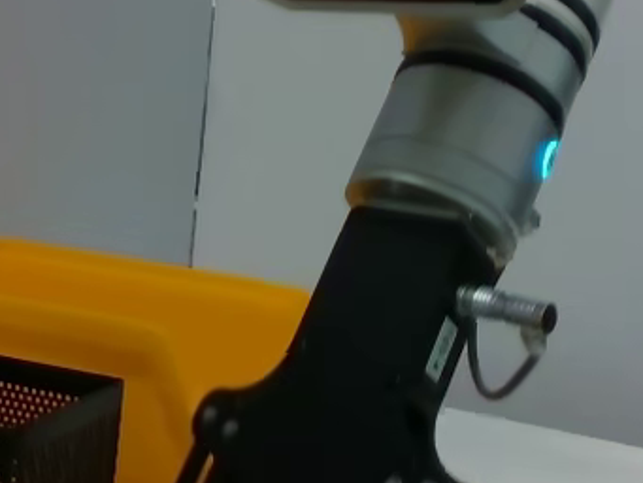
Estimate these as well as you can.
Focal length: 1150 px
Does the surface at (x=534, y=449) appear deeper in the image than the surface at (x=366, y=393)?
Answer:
yes
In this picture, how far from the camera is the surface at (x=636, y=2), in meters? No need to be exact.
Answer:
0.89
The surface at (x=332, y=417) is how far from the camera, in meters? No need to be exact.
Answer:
0.29
